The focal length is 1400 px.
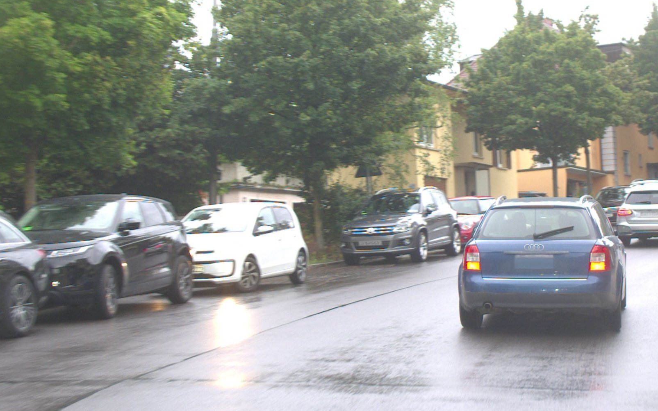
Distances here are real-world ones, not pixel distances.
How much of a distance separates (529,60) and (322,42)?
23.9m

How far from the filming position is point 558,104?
5171 cm

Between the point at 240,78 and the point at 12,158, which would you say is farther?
the point at 240,78

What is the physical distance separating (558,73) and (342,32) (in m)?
23.2

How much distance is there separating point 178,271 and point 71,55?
3.69 metres

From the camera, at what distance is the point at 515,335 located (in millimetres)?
14589

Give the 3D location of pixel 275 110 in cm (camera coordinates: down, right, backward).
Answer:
(-212, -120, -3160)

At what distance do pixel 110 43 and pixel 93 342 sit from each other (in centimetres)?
781

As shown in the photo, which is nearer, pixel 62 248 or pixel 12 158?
pixel 62 248

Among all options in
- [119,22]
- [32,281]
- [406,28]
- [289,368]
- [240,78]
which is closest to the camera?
[289,368]

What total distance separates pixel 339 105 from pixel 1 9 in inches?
458

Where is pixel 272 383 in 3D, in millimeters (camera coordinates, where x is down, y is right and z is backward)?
(1393, -450, -11042)

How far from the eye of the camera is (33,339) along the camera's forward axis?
15.3m

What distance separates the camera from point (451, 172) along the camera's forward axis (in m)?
52.0

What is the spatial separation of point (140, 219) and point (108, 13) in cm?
459

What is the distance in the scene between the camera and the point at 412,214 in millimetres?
31042

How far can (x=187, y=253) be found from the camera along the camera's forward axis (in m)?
20.0

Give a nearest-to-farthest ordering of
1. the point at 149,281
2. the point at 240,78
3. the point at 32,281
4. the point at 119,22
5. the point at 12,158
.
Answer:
the point at 32,281
the point at 149,281
the point at 119,22
the point at 12,158
the point at 240,78

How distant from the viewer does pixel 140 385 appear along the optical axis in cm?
1109

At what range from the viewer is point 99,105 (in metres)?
21.9

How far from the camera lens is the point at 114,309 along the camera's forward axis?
17679mm

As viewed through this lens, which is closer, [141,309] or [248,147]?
[141,309]

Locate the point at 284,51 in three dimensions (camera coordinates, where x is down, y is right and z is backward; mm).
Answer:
(-3497, -1021, -32236)
